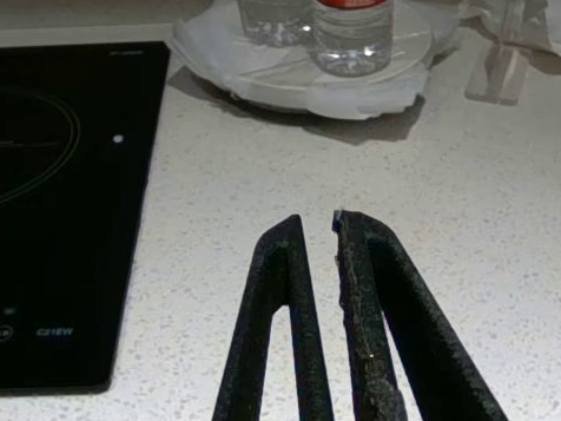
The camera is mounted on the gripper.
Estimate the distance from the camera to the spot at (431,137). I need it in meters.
0.616
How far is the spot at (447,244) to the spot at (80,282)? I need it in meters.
0.243
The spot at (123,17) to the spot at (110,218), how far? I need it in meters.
0.324
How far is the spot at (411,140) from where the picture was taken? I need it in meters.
0.614
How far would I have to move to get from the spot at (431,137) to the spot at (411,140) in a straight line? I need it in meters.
0.017
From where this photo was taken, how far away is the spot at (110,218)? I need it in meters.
0.533
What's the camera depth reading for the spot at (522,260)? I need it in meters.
0.498
